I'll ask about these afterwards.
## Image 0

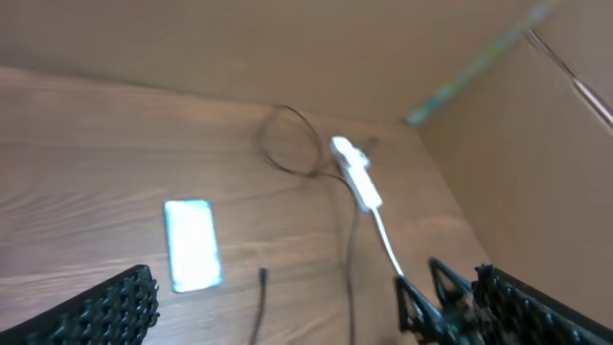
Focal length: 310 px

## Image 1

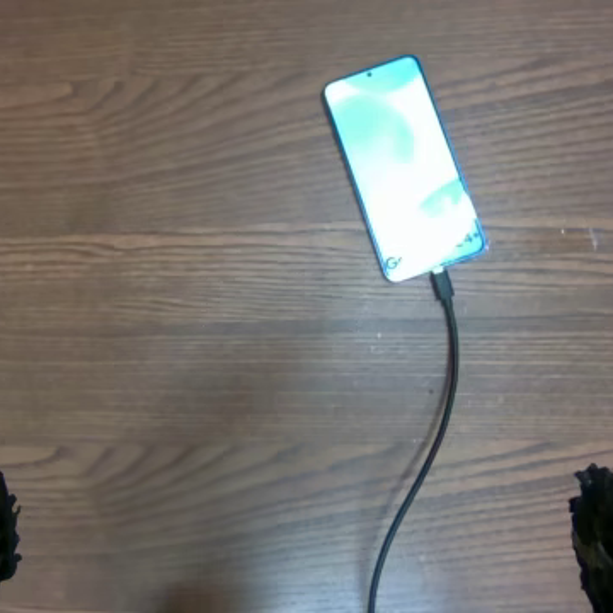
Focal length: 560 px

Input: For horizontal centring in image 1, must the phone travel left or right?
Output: left
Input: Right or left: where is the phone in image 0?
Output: left
